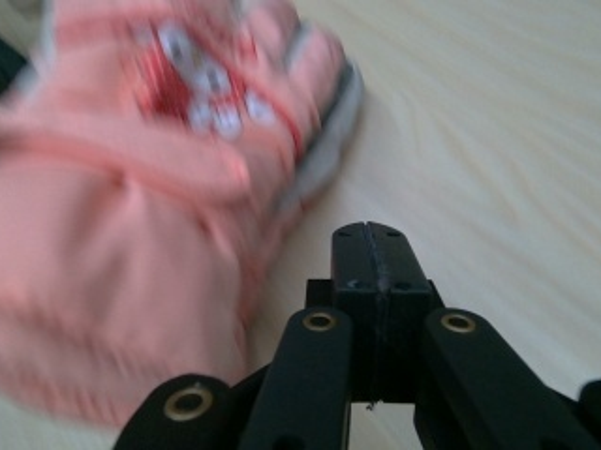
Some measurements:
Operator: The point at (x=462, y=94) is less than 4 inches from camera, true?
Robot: no
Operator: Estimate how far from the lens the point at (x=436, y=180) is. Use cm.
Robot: 19.3 centimetres
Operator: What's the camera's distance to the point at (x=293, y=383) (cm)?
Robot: 5.6 centimetres
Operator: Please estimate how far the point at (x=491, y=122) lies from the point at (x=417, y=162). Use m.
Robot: 0.047 metres
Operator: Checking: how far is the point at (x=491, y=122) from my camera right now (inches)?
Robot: 8.1 inches
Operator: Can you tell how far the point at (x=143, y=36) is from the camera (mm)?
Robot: 179 millimetres
